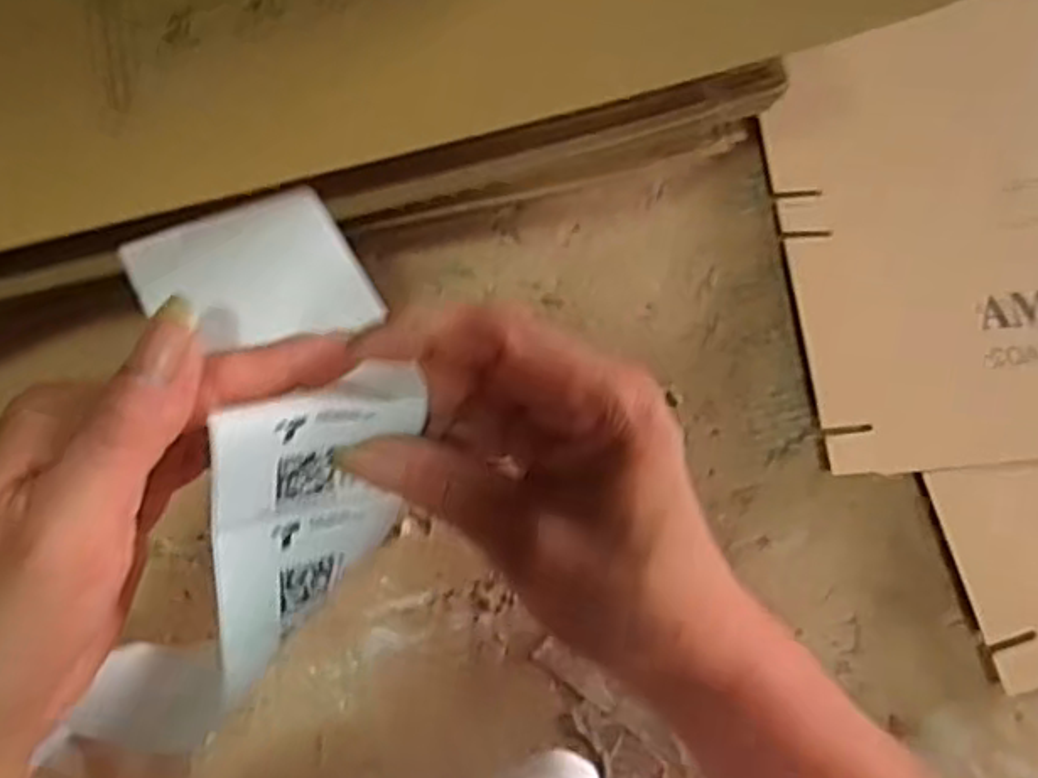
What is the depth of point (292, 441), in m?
0.257
